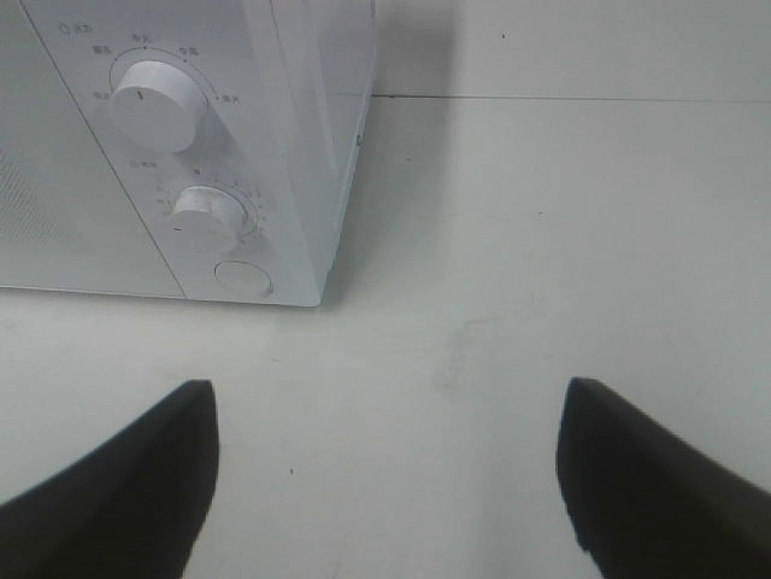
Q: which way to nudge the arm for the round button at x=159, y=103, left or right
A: Pretty sure it's left.
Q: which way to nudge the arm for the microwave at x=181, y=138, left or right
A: Pretty sure it's left.
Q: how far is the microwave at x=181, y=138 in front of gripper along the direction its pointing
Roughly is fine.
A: About 17 cm along the axis.
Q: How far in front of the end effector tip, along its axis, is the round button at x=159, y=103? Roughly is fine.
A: Estimated 16 cm.
